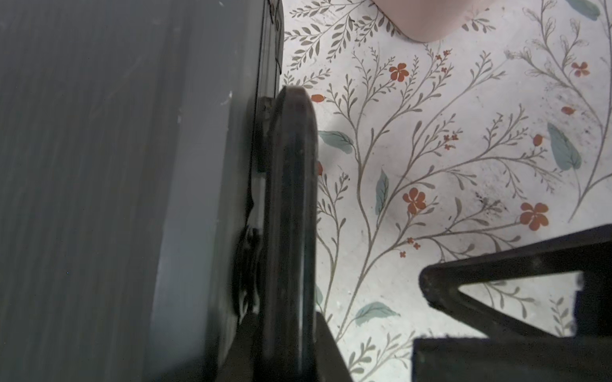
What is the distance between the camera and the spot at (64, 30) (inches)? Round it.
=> 3 in
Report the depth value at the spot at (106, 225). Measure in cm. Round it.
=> 6 cm
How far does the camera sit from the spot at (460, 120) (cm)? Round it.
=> 18 cm
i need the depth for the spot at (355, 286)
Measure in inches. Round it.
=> 7 in
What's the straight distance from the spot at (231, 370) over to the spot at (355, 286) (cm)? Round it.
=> 12 cm
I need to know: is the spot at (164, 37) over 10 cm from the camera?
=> no
